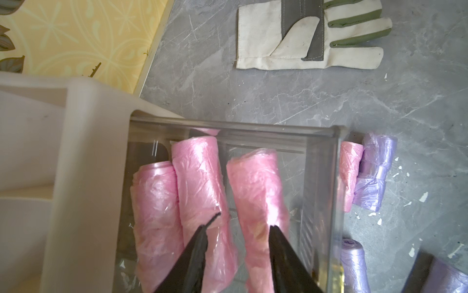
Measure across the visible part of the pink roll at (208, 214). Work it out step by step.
True size ≈ 3.6 cm
Opposite edges: (181, 219), (228, 211)
Size in the image = √((228 − 181)² + (219 − 211)²) = 48 px
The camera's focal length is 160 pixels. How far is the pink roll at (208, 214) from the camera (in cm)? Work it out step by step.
Depth = focal length × true size / size in the image = 160 × 3.6 / 48 = 12.0 cm
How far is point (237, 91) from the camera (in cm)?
32.5
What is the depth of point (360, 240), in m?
0.260
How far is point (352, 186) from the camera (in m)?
0.241
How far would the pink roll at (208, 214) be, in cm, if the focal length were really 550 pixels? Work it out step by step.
Depth = focal length × true size / size in the image = 550 × 3.6 / 48 = 41.2 cm
